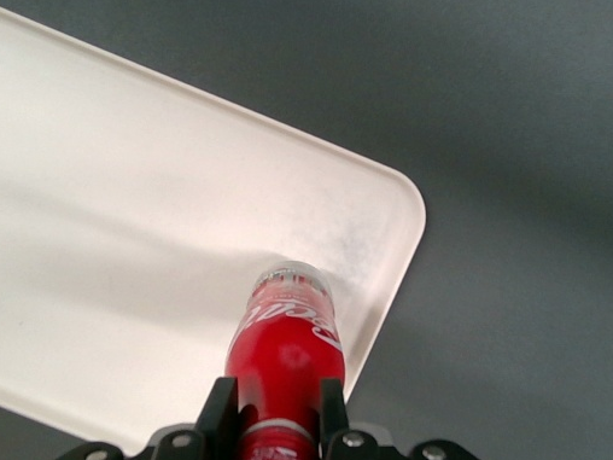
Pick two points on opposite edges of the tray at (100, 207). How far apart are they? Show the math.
Physical size ~ 27.0 cm
Edges: (40, 420), (178, 83)
Size in the image = sqrt((178 - 40)**2 + (420 - 83)**2) = 364 px
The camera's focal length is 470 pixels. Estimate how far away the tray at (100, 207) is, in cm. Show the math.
Depth = focal length * physical size / size in the image = 470 * 27.0 / 364 = 34.9 cm
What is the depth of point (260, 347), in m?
0.171
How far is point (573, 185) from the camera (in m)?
0.321
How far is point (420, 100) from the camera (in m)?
0.313
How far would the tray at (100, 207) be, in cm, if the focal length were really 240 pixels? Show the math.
Depth = focal length * physical size / size in the image = 240 * 27.0 / 364 = 17.8 cm
